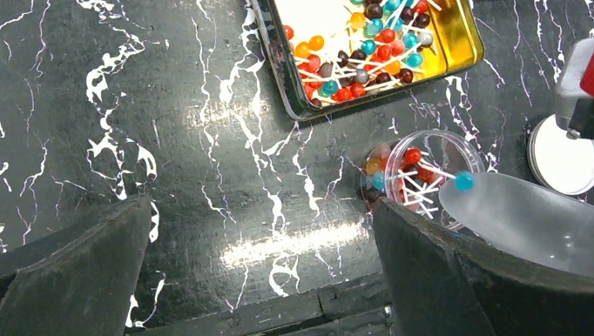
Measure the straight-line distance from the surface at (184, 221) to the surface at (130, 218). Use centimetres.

19.2

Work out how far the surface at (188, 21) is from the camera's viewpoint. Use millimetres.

315

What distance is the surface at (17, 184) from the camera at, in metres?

0.275

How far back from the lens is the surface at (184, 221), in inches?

12.2

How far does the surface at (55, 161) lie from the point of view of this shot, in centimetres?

28.3

